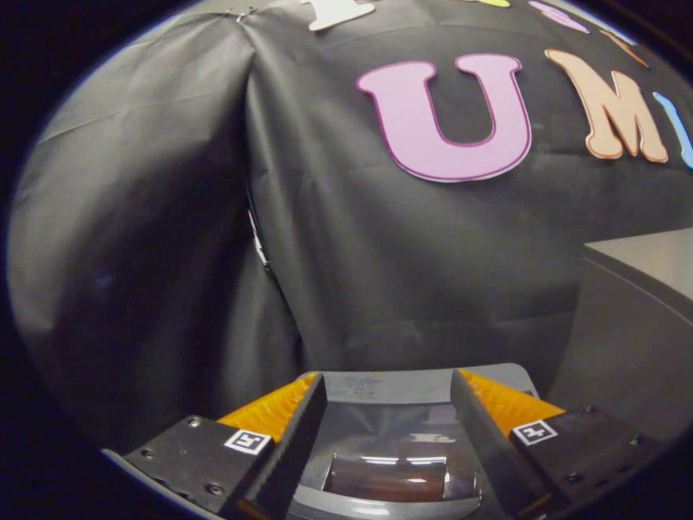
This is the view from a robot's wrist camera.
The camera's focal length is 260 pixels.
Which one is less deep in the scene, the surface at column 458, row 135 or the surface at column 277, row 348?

surface at column 458, row 135

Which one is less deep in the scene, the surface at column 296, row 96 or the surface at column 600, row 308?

surface at column 600, row 308

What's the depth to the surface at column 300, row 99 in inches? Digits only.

13.4

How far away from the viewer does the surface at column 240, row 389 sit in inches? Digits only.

13.8

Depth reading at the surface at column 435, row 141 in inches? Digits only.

12.5

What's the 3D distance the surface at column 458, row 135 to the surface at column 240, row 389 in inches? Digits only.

22.2

